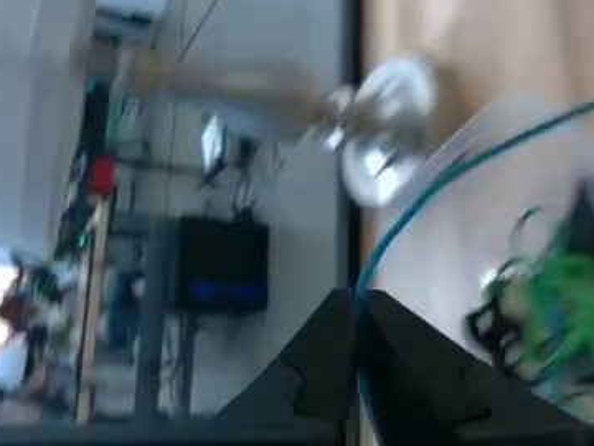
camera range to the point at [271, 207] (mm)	2872
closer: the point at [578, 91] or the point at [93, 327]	point at [578, 91]
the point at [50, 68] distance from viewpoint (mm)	220
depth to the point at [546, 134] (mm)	333
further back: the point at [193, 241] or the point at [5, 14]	point at [193, 241]
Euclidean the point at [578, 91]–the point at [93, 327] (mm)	2763
